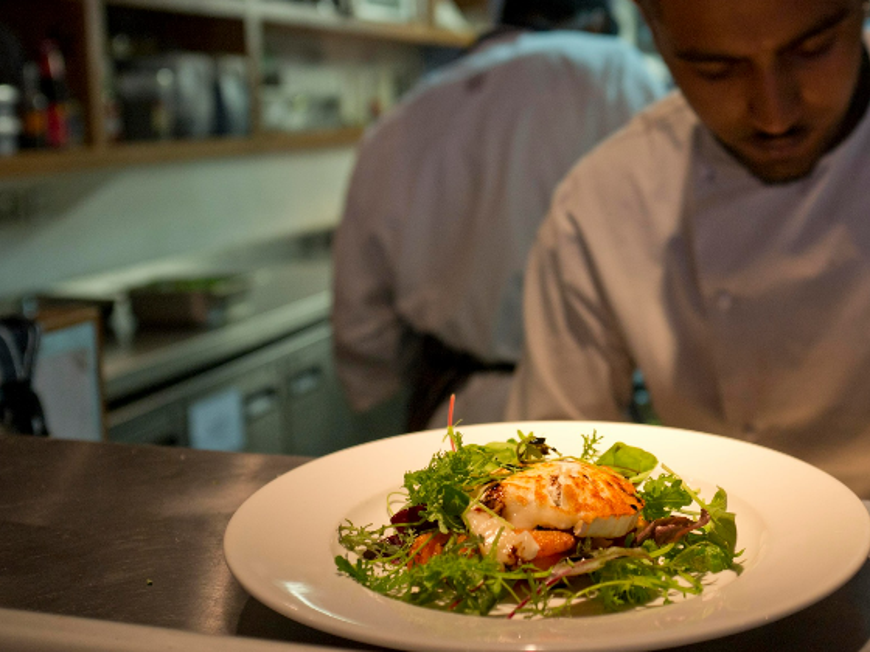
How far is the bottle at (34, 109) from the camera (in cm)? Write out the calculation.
Edge pixels: (33, 61), (35, 148)
Real size ≈ 23.5 cm
Size in the image = √((35 - 33)² + (148 - 61)²) = 87 px
Focal length ≈ 950 px
Distance from the camera = focal length · real size / size in the image = 950 · 23.5 / 87 = 256.6 cm
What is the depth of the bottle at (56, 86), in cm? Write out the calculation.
Edge pixels: (49, 38), (60, 147)
Real size ≈ 30.6 cm
Size in the image = √((60 - 49)² + (147 - 38)²) = 110 px
Distance from the camera = focal length · real size / size in the image = 950 · 30.6 / 110 = 264.3 cm
